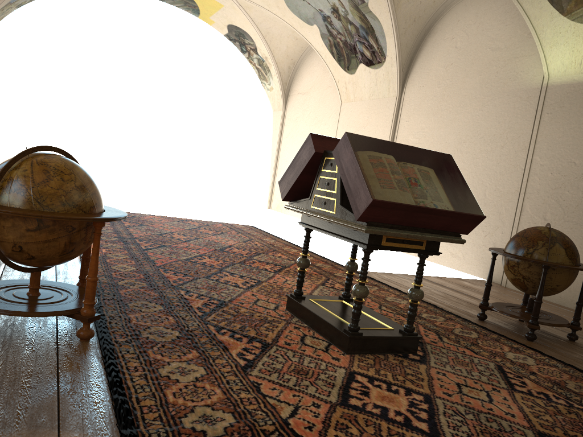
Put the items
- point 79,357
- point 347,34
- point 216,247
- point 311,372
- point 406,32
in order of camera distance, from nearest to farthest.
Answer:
point 79,357
point 311,372
point 216,247
point 406,32
point 347,34

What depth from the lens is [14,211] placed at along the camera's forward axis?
3387 millimetres

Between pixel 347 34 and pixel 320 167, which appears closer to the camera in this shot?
pixel 320 167

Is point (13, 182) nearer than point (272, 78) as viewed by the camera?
Yes

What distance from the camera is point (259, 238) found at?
37.1ft

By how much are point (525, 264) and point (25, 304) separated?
550cm

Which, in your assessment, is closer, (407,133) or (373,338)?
(373,338)

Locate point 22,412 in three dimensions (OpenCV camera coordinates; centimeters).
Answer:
(-147, 101, 276)

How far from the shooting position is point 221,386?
3431 millimetres

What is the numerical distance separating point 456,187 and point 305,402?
2.46 m

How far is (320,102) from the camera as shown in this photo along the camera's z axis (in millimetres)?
18330

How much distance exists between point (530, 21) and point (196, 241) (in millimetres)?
7660

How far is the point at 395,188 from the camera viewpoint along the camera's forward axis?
4249 millimetres

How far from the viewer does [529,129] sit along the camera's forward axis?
10156mm

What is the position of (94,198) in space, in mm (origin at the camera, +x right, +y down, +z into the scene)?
(-1536, -232, 3931)

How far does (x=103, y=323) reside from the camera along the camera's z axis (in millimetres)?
4286

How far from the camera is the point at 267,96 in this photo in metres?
22.2

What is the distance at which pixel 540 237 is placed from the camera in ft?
20.6

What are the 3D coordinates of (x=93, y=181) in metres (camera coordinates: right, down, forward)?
(-1.58, -0.37, 4.02)

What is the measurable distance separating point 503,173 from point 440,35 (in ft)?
14.5

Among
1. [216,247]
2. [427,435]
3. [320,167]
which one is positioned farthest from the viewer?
[216,247]

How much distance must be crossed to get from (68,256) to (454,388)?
3.23 m

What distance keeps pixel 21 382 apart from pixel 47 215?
110 cm
